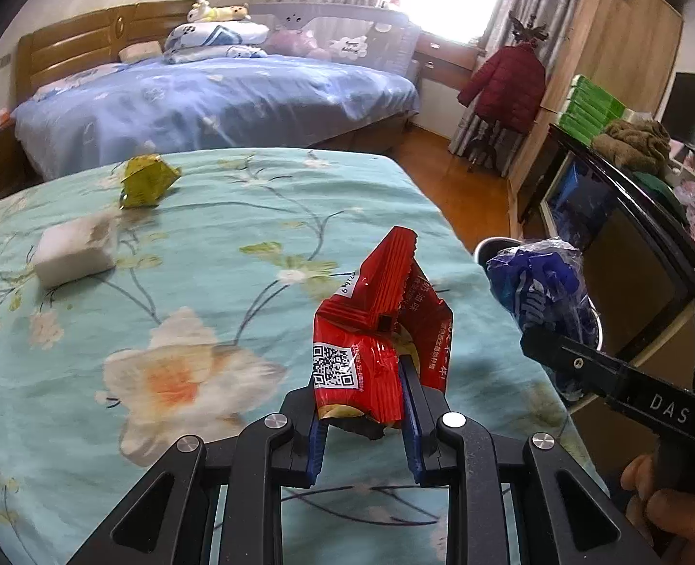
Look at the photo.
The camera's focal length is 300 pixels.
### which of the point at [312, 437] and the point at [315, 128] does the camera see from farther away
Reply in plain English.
the point at [315, 128]

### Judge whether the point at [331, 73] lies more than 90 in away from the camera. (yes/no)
No.

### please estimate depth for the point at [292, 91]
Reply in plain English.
I'd say 27.5 in.

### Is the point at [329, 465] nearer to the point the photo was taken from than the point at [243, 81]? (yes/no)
Yes.

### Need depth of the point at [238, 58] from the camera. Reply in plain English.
52.1 in from the camera.

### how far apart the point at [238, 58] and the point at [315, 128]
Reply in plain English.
Around 42.5 in.

